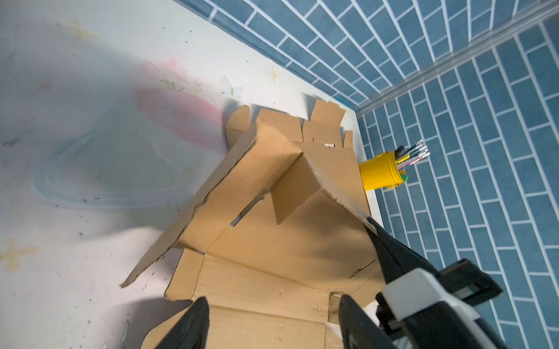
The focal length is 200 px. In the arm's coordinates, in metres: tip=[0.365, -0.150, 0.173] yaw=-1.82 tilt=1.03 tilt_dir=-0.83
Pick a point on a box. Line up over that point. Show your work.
Box: pixel (268, 231)
Where the gripper would land: (168, 284)
Offset right in the image ≈ 0.092 m
Offset up in the image ≈ 0.051 m
Image right, in the arm's axes = (cos(yaw), sin(yaw)) = (cos(-1.82), sin(-1.82)) = (-0.247, -0.969)
Image up, in the arm's axes = (-sin(yaw), cos(yaw)) = (0.969, -0.247)
Move = offset right · image right + offset up · image up = 0.092 · (-0.247, -0.969) + 0.051 · (0.969, -0.247) = (0.027, -0.102) m
Target = tip + move = (0.365, -0.150) + (0.027, -0.102) = (0.392, -0.252) m
Length of the move = √(0.027² + (-0.102)²) = 0.106 m
Lined up to begin with (within 0.02 m)? 0.106 ≥ 0.02, so no
